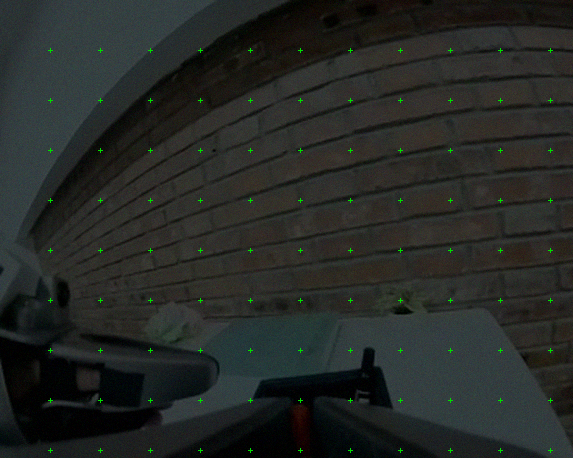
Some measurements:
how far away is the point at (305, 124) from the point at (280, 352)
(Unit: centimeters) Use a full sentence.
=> A straight line from the point at (280, 352) to the point at (305, 124) would be 43.2 cm long.
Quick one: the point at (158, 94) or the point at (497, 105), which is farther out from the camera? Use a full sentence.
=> For the point at (497, 105) versus the point at (158, 94), the deeper object is the point at (158, 94).
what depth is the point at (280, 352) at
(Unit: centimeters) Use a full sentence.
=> The range from the camera to the point at (280, 352) is 34.2 cm.
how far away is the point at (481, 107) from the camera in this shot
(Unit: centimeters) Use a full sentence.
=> The z-distance from the camera to the point at (481, 107) is 35.2 cm.
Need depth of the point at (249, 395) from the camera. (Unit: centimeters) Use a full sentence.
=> The point at (249, 395) sits 28.9 cm from the camera.
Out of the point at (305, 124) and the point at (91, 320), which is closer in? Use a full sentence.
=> From the camera's viewpoint, the closer of the point at (305, 124) and the point at (91, 320) is the point at (305, 124).
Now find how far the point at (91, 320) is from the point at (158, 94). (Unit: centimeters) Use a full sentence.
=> The 3D distance between the point at (158, 94) and the point at (91, 320) comes to 117.2 cm.
